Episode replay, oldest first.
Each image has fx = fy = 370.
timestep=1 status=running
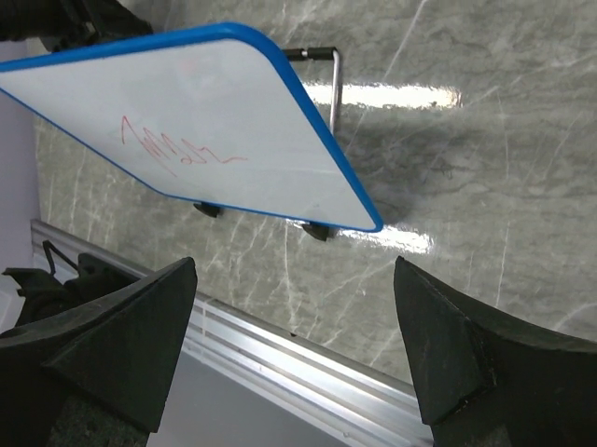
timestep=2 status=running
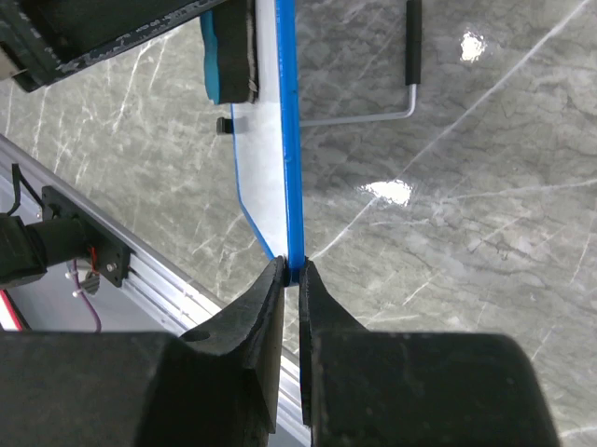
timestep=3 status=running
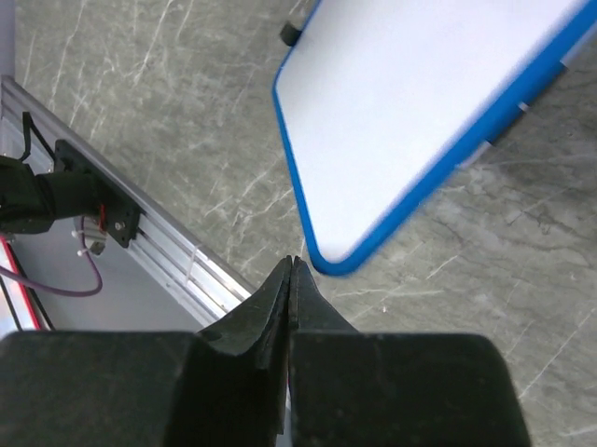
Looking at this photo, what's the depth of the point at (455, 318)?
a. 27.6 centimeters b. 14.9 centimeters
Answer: a
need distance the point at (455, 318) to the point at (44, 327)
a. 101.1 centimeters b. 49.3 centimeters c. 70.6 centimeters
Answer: c
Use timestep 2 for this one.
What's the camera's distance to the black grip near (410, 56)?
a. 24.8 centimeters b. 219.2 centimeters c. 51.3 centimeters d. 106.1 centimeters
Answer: a
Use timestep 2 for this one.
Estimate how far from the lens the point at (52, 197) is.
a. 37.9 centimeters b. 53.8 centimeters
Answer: b
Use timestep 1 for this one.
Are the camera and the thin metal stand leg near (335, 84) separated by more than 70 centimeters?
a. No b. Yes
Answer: a
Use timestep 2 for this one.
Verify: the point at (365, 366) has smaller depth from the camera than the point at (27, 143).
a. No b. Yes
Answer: b
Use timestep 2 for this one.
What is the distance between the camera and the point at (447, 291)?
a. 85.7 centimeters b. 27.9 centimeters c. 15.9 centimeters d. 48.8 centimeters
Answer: b
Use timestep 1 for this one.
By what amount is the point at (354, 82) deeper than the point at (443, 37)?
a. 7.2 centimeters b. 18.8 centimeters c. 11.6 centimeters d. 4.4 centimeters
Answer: d
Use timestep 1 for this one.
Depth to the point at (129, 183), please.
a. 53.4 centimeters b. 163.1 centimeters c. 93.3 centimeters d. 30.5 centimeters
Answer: a
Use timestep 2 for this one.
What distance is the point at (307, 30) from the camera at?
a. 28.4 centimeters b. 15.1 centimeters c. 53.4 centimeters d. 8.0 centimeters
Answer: a
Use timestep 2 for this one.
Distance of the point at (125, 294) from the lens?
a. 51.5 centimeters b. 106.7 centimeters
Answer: a
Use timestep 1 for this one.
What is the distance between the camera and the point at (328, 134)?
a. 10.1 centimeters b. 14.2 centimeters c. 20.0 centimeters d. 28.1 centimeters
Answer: c
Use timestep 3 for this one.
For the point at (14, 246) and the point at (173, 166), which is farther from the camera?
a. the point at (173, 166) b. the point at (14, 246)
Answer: b
